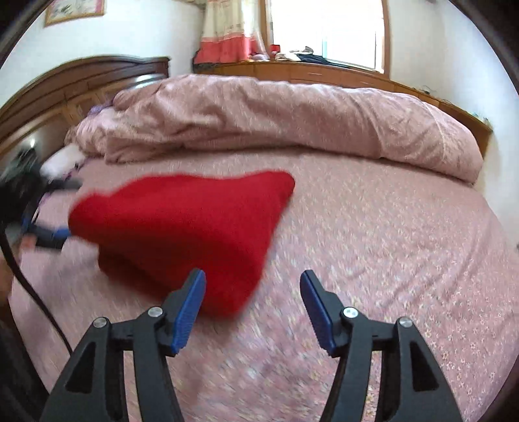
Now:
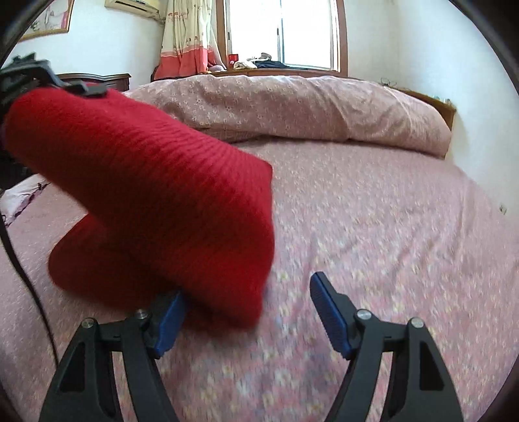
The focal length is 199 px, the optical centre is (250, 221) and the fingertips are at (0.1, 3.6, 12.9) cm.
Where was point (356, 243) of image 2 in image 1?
[363, 273]
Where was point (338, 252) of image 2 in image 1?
[346, 278]
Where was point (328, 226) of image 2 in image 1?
[343, 253]
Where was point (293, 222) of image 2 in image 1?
[315, 244]
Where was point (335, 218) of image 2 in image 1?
[351, 245]
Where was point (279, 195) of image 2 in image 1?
[308, 215]
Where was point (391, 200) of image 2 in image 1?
[406, 232]
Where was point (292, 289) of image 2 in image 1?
[301, 305]
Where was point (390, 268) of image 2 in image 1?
[384, 301]
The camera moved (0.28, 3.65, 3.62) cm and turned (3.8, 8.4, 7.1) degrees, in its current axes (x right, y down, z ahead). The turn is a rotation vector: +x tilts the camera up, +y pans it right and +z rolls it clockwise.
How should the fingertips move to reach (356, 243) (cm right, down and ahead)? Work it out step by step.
In image 1: (363, 273)
Lens distortion: too large to triangulate
Depth: about 17.3 cm
Right of the camera: about 10.3 cm
Down from the camera: about 2.1 cm
From the fingertips = (right, down, depth) - fingertips = (10.3, 2.1, 17.3) - (0.1, 3.6, 12.9) = (10.2, -1.5, 4.4) cm
Would closing now pinch that exact spot? no
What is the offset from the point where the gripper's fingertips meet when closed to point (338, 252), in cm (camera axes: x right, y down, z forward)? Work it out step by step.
In image 1: (346, 278)
Lens distortion: too large to triangulate
Depth: about 16.7 cm
Right of the camera: about 8.0 cm
Down from the camera: about 2.8 cm
From the fingertips = (right, down, depth) - fingertips = (8.0, 2.8, 16.7) - (0.1, 3.6, 12.9) = (7.9, -0.8, 3.8) cm
Would closing now pinch that exact spot? no
